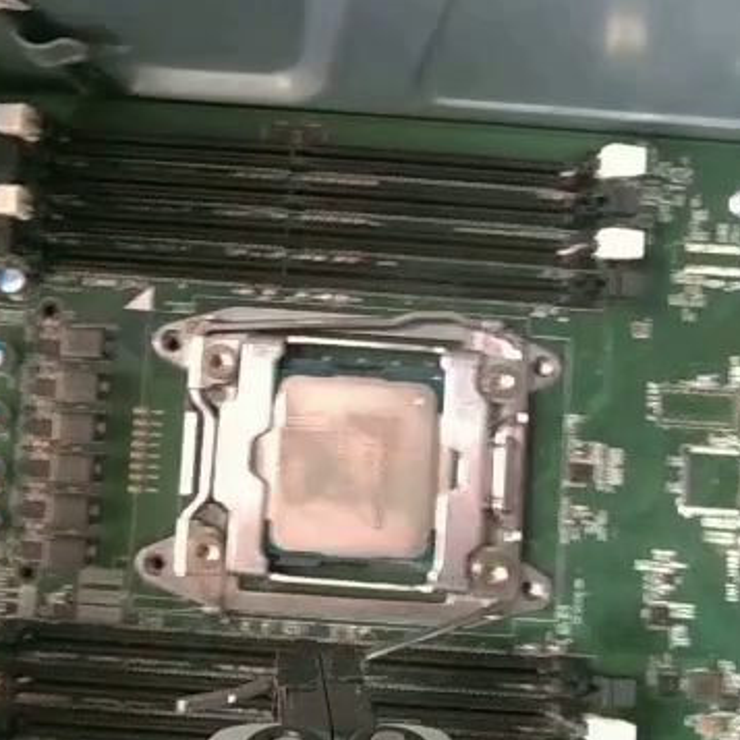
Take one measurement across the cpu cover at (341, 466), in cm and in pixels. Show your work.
True size ≈ 8.3 cm
Endpoints: (182, 458), (522, 476)
Size in the image = √((522 - 182)² + (476 - 458)²) = 340 px
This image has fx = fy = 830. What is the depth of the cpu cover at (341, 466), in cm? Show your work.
Distance = focal length × true size / size in the image = 830 × 8.3 / 340 = 20.3 cm
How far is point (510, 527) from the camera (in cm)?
20.0
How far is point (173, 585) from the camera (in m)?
0.202
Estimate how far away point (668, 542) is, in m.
0.206
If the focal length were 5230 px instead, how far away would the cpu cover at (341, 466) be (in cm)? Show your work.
Distance = focal length × true size / size in the image = 5230 × 8.3 / 340 = 127.7 cm
